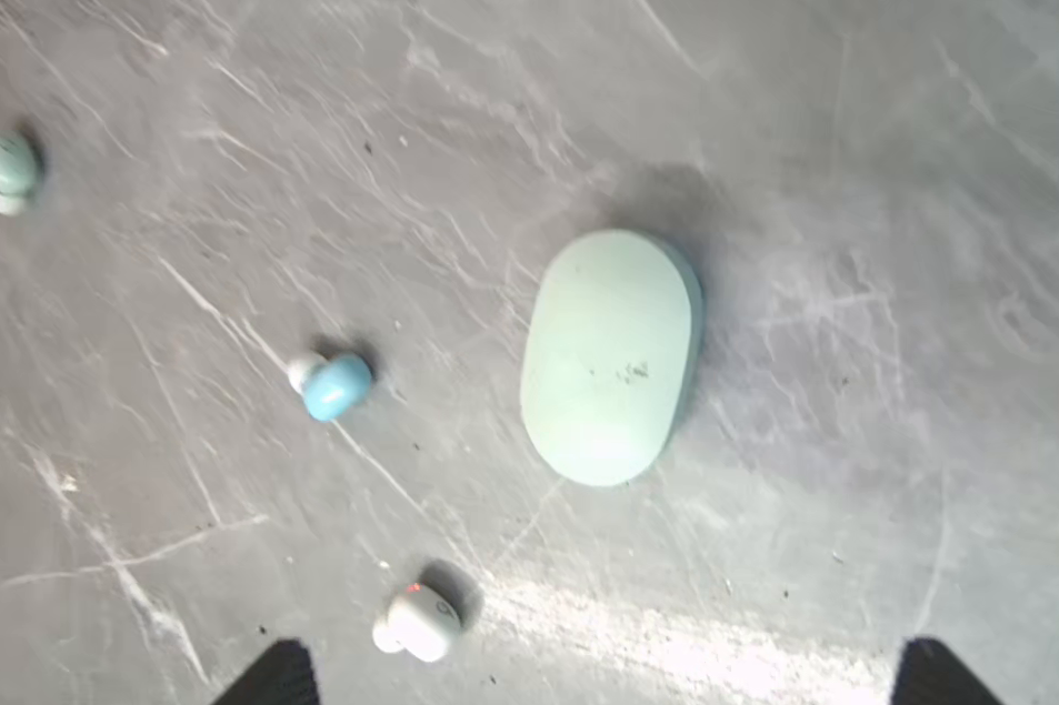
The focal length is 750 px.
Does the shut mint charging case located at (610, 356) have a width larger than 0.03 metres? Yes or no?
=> Yes.
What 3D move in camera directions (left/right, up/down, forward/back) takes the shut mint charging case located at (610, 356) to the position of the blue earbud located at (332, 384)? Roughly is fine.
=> Left: 0.08 metres / down: 0.01 metres / forward: 0.04 metres.
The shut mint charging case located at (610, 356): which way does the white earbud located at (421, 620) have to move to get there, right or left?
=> Right.
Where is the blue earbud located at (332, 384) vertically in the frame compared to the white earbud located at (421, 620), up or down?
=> Up.
